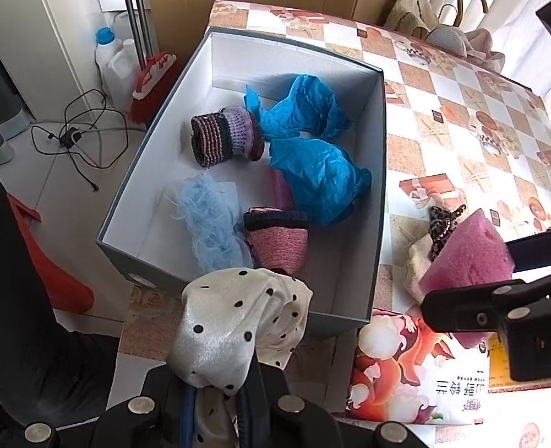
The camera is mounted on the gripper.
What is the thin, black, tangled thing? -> It looks like a loose black cable.
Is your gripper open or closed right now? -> It is closed on a piece of white, dark-spotted fabric.
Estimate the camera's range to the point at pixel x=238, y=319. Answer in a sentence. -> The estimated depth of the point at pixel x=238, y=319 from the camera is 0.086 m.
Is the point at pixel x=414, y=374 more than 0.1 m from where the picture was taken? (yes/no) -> Yes.
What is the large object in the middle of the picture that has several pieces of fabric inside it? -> It is an open, light grey box or bin.
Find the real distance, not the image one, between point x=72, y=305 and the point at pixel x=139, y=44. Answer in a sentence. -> Between point x=72, y=305 and the point at pixel x=139, y=44, the distance is 0.743 m.
